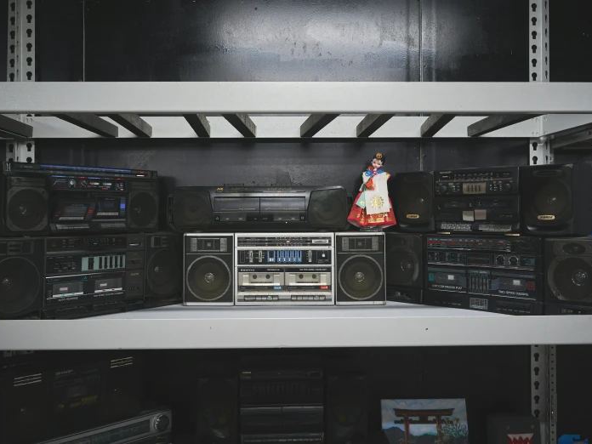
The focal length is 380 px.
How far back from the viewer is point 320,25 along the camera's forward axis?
1.32 m

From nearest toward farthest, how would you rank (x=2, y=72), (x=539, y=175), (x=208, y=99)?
1. (x=208, y=99)
2. (x=539, y=175)
3. (x=2, y=72)

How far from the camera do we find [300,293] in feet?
3.45

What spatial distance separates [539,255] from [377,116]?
1.79 feet

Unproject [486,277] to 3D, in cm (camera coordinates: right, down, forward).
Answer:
(50, 15, 100)

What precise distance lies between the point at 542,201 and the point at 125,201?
3.62 ft

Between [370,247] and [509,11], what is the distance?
101 centimetres

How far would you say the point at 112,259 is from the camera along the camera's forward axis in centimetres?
99

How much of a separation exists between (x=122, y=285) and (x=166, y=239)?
0.17 meters

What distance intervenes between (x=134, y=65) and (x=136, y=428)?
3.76ft

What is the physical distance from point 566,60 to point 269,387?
146 centimetres

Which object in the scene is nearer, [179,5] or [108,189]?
[108,189]

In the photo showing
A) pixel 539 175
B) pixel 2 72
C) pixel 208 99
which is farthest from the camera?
pixel 2 72

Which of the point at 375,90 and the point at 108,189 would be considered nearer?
the point at 375,90

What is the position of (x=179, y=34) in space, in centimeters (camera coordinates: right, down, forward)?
(-40, -65, 129)

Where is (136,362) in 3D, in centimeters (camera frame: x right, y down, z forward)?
(-45, 40, 106)

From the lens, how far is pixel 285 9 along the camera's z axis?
1314 mm

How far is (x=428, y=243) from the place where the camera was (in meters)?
1.08

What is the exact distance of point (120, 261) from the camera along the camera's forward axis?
1.00 meters

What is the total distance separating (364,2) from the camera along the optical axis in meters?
1.32

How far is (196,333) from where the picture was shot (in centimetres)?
79

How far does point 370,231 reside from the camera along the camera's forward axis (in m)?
1.07

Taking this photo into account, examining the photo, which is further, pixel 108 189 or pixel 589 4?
pixel 589 4
